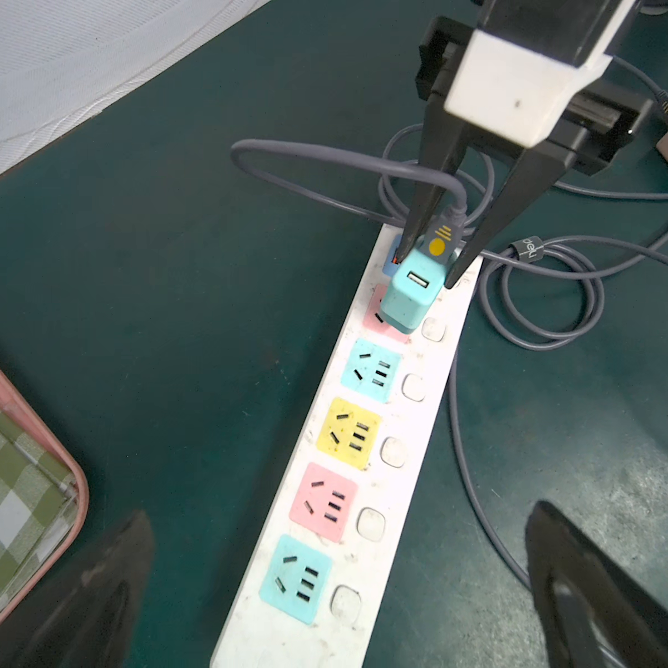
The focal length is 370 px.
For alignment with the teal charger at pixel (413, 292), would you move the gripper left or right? right
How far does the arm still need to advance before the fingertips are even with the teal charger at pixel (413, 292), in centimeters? about 12.9cm
